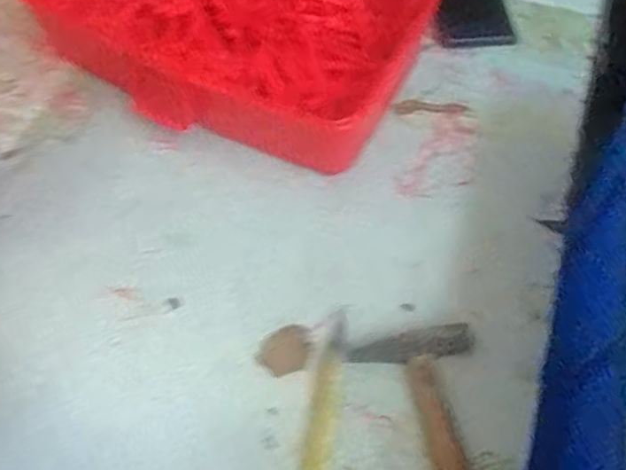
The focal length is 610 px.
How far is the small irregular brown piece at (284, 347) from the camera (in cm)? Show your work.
Opposite edges: (257, 352), (312, 352)
Physical size ≈ 4.1 cm
Size in the image = 312 − 257 = 55 px
Distance from the camera = focal length × physical size / size in the image = 610 × 4.1 / 55 = 45.5 cm
